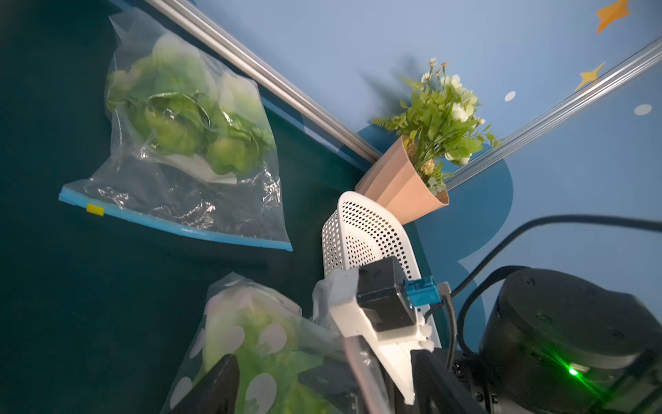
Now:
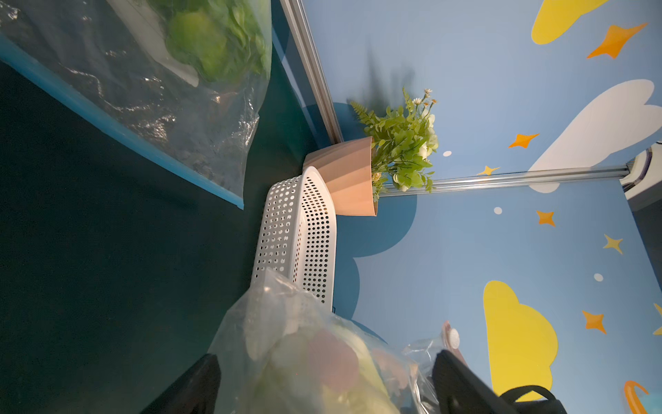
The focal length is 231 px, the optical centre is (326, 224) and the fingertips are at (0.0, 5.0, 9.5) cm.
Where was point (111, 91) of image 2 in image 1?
[175, 209]
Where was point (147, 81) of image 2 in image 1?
[192, 194]
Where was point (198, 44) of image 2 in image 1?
[229, 157]
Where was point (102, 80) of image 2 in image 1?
[170, 206]
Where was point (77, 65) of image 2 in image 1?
[158, 205]
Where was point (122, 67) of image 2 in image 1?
[178, 194]
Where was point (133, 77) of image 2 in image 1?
[185, 196]
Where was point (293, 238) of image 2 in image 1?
[344, 257]
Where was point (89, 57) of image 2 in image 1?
[163, 198]
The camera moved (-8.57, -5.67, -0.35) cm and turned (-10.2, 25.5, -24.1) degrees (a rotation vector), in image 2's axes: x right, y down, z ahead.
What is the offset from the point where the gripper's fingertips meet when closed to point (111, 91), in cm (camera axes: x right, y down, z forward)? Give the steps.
Match in image 1: (175, 209)
Lens distortion: small
Without the rotation = (175, 209) rotated by (10.2, -25.5, 24.1) degrees = (-22, 10)
Parallax in x = -22 - 111 = -133 px
Pixels from centre = -22 - 326 = -348 px
Depth = (focal length · move right - pixels from centre · move ahead) / parallax = (231 · (-8.57) - (-348) · (-0.35)) / (-133) = (-1979.67 - 121.8) / (-133) = -2101.47 / (-133) = 15.8 cm
Right of the camera ≈ -14.6 cm
Down from the camera ≈ -8.6 cm
From the fingertips = (right, down, depth) - fingertips = (-14.6, -8.6, 15.8) - (0.0, 5.0, 9.5) = (-14.6, -13.6, 6.3) cm
Would the fingertips close on that exact spot? no
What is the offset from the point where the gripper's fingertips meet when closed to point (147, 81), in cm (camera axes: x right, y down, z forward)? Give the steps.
Match in image 1: (192, 194)
Lens distortion: small
Without the rotation = (192, 194) rotated by (10.2, -25.5, 24.1) degrees = (27, 7)
Parallax in x = 27 - 147 = -120 px
Pixels from centre = 27 - 326 = -299 px
Depth = (focal length · move right - pixels from centre · move ahead) / parallax = (231 · (-8.57) - (-299) · (-0.35)) / (-120) = (-1979.67 - 104.65) / (-120) = -2084.32 / (-120) = 17.4 cm
Right of the camera ≈ -13.5 cm
Down from the camera ≈ -10.2 cm
From the fingertips = (right, down, depth) - fingertips = (-13.5, -10.2, 17.4) - (0.0, 5.0, 9.5) = (-13.5, -15.2, 7.9) cm
Would the fingertips close on that exact spot? no
